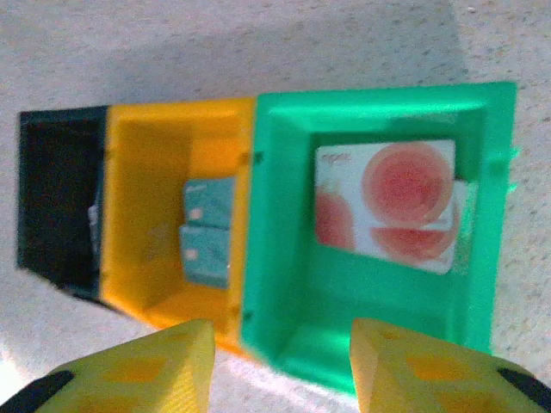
Q1. lateral offset of the yellow plastic bin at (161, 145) from the end effector's fingertips.
(A) left by 95 mm
(B) right by 95 mm
A1. A

